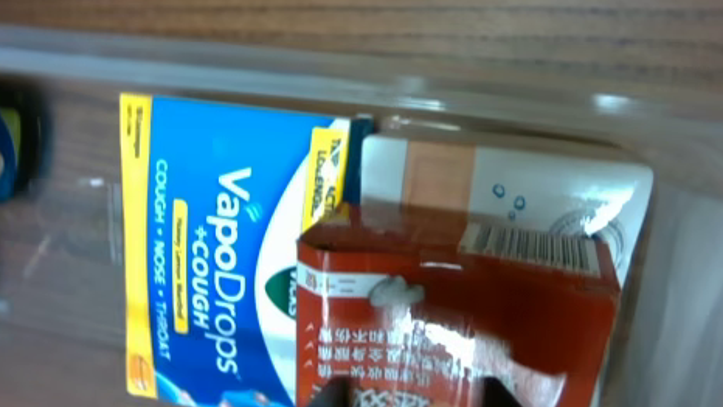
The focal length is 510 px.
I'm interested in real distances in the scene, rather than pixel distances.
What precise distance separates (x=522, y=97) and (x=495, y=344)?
98 mm

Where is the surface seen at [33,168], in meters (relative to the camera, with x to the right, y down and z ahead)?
(-0.140, -0.015, 0.229)

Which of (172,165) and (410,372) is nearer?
(410,372)

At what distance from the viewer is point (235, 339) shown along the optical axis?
0.574 feet

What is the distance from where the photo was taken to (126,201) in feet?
0.589

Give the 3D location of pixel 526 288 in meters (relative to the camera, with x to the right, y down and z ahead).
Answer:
(0.034, 0.017, 0.100)

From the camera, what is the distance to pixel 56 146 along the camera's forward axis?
22.5cm

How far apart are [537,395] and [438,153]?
6.7 cm

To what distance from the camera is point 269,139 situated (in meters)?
0.160

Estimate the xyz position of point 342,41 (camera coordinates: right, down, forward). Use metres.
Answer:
(-0.006, -0.058, 0.185)

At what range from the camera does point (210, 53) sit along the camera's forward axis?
199 mm

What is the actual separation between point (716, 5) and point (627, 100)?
0.038 meters

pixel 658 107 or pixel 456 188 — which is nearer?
pixel 456 188

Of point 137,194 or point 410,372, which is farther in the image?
point 137,194

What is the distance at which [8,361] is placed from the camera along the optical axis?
0.842 ft

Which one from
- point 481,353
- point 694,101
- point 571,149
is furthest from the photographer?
point 694,101

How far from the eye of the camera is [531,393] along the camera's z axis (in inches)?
4.10

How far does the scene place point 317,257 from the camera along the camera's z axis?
0.107m

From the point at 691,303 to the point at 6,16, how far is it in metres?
0.289

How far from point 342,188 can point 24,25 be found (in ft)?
0.533

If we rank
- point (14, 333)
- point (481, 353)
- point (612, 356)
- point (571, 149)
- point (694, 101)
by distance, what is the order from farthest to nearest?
point (14, 333) → point (612, 356) → point (694, 101) → point (571, 149) → point (481, 353)

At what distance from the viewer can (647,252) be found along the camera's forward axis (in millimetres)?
167

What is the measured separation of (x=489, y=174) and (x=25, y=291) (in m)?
0.224
